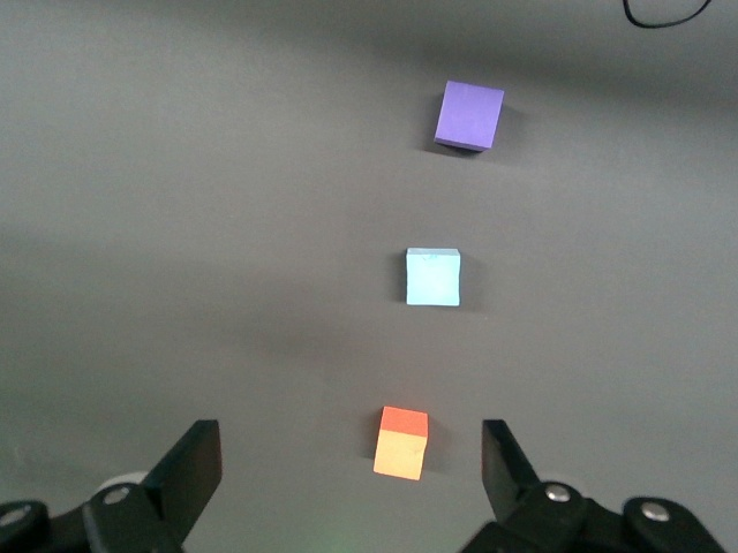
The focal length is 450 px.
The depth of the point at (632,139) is 20.3 inches.
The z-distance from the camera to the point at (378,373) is 23.9 inches.
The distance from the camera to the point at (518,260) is 22.0 inches.
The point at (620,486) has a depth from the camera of 23.5 inches.
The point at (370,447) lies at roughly 24.8 inches from the camera.
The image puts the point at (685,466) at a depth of 22.9 inches.
